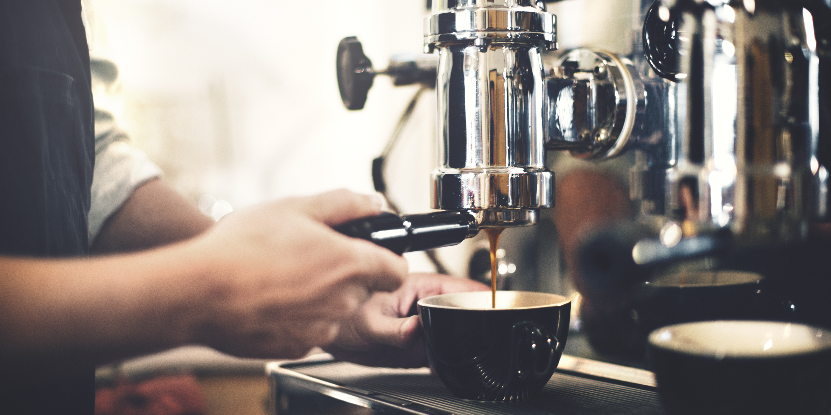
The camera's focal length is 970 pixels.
### Please estimate how far the black ceramic cup at (494, 341) lies from the black rubber grip at (411, 229). Reply in plain English.
Approximately 9.7 centimetres.

### Estimate how far from the lens the black rubber grip at (411, 229) is. Reply in plain English.
Approximately 53.0 centimetres.

### Please estimate how far the surface at (762, 87) lies from the black portafilter handle at (639, 256). Reply in plain English.
Roughly 20.4 centimetres in a straight line.

### From this vantage point, how far off is the black ceramic cup at (494, 341)? Reply in plain English.
57.9 centimetres from the camera.

### I need to know: is the black portafilter handle at (639, 256) over 100 centimetres from the camera? True or false?
false

### Give me the depth of the surface at (725, 14). Reply in plain English.
That's 53.3 centimetres.

### Depth of the surface at (348, 59) from the viewer? Reply in plain English.
It's about 76.6 centimetres away.

